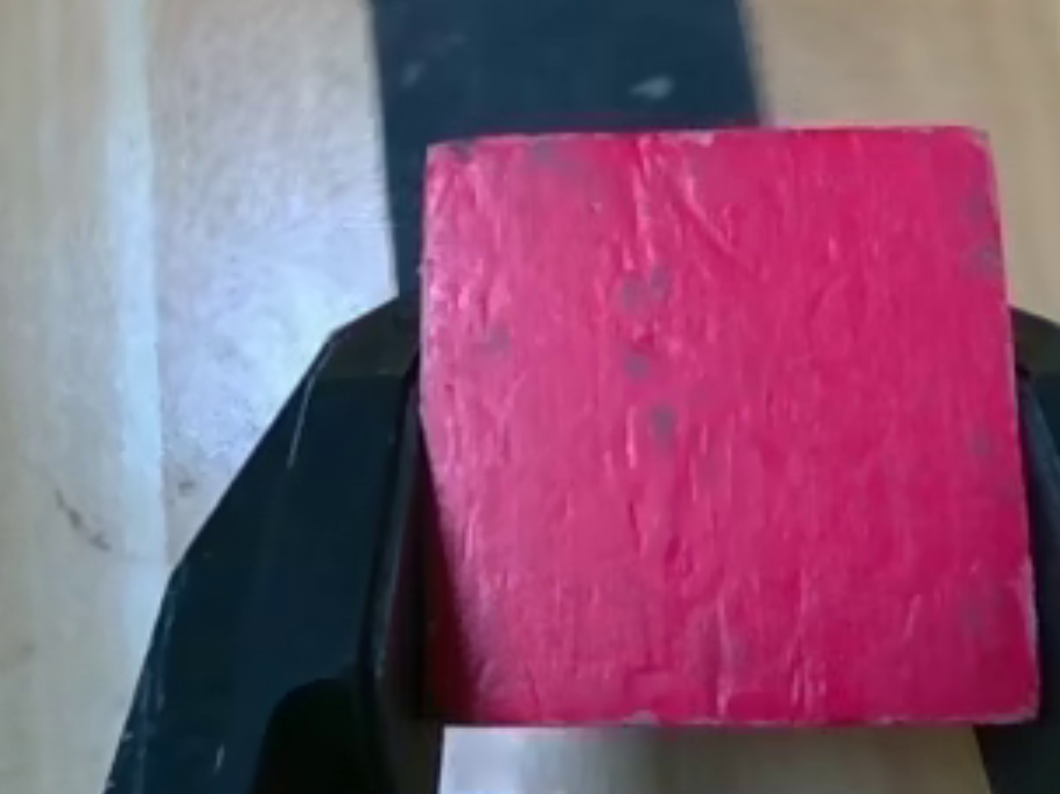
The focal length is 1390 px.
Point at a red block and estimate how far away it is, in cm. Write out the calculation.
Pixel: (715, 424)
Endpoints: (713, 131), (736, 725)
Size in pixels = √((736 − 713)² + (725 − 131)²) = 594 px
Real size ≈ 4.4 cm
Distance = focal length × real size / size in pixels = 1390 × 4.4 / 594 = 10.3 cm
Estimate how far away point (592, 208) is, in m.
0.10
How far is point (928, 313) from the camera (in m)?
0.10
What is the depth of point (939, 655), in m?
0.10
